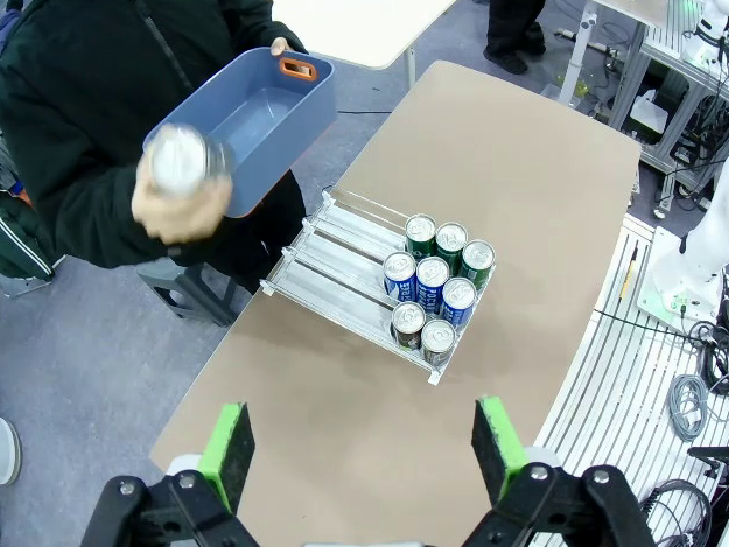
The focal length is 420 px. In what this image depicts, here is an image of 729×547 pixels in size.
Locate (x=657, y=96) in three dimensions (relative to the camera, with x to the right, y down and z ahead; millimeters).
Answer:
(1529, -930, 1670)

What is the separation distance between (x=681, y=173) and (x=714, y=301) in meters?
1.32

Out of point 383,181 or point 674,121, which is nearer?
point 383,181

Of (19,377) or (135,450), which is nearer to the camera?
(135,450)

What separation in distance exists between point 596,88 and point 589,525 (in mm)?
2740

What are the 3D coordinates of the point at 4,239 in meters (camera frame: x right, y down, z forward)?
(-1.746, -0.169, 1.485)

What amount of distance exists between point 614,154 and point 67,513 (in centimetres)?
257.9

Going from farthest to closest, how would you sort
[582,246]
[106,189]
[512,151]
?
1. [512,151]
2. [582,246]
3. [106,189]

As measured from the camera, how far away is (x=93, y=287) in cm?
192.3

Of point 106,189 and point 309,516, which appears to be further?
point 309,516

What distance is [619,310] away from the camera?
849 mm

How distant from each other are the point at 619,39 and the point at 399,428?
3.12 meters

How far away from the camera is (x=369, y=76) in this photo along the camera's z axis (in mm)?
2314

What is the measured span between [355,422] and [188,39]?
28.25 inches

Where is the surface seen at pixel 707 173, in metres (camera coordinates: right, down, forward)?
(1.686, -0.498, 1.523)

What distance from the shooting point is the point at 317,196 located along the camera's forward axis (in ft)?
6.59

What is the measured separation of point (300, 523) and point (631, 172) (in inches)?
40.37

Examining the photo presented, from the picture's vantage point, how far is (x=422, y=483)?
2.110 ft

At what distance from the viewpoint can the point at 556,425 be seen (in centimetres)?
76.7

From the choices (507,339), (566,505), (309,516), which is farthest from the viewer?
(507,339)

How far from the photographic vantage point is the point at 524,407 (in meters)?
0.67

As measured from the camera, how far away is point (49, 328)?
6.089ft

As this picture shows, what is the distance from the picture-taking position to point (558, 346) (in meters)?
0.71
